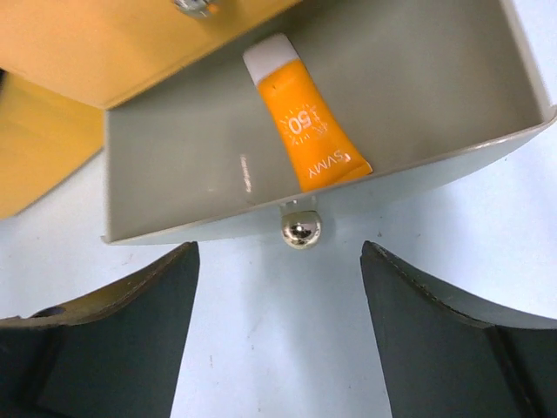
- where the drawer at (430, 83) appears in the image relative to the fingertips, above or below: above
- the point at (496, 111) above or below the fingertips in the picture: above
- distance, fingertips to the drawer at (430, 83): 125 mm
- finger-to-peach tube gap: 82 mm
